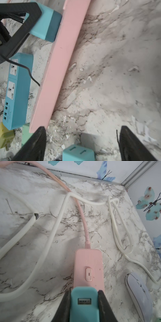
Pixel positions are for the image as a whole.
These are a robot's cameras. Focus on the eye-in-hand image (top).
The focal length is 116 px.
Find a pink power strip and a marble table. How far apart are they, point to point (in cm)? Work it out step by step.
Pink power strip: pixel (65, 51), depth ≈ 15.8 cm
Marble table: pixel (110, 54), depth ≈ 15.3 cm
Gap in the image plane ≈ 5.9 cm
Depth gap = 15.8 - 15.3 = 0.5 cm
Distance = √(gap in the image plane² + depth gap²) = √(5.9² + 0.5²) = 5.9 cm
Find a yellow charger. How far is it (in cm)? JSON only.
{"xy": [5, 137], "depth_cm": 27.3}
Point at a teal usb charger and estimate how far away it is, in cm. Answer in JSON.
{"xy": [46, 25], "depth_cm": 14.9}
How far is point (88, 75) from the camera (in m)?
0.171
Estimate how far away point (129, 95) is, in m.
0.134
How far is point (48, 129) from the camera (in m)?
0.214
